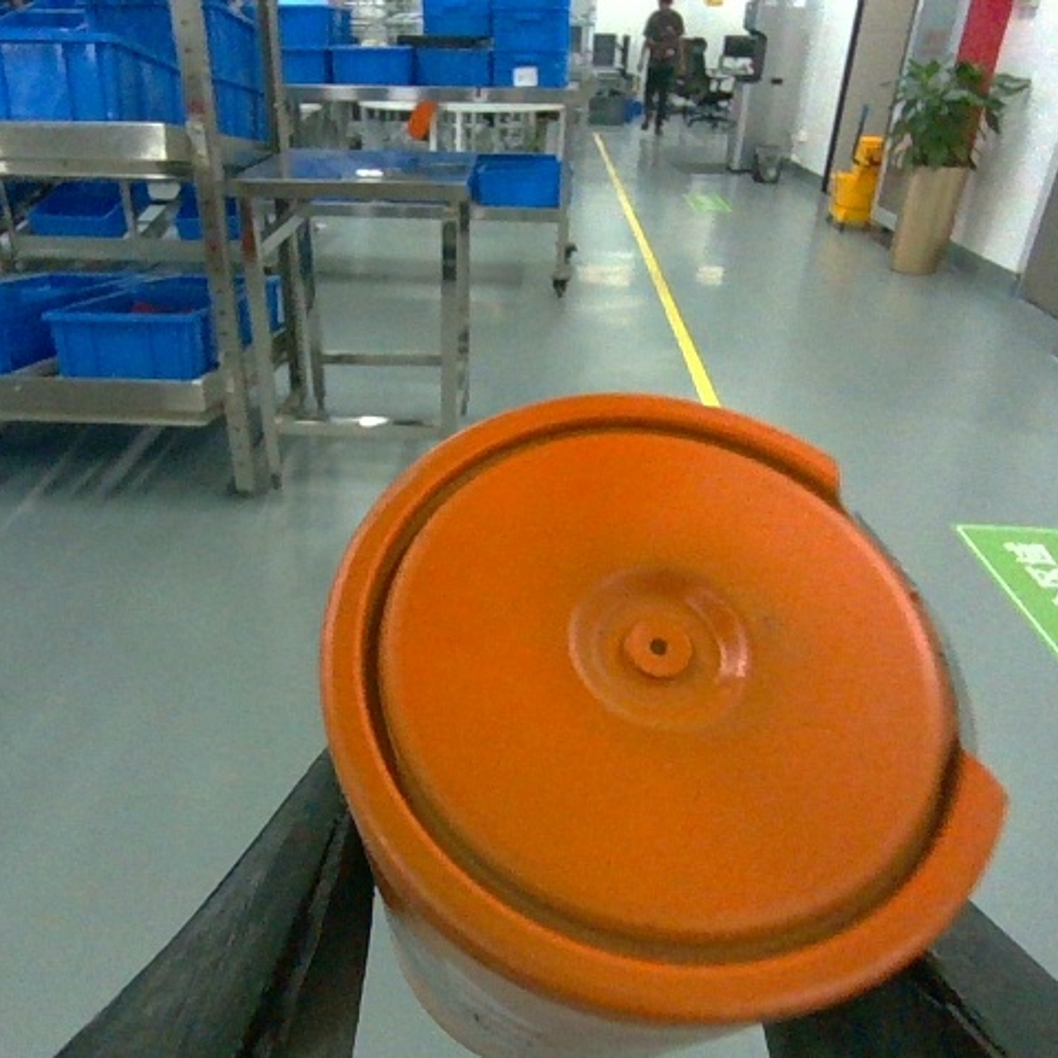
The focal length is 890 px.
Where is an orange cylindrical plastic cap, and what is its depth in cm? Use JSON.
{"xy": [655, 717], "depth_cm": 6.5}
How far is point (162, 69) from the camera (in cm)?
190.7
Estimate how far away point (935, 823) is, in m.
0.064
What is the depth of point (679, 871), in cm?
6.2
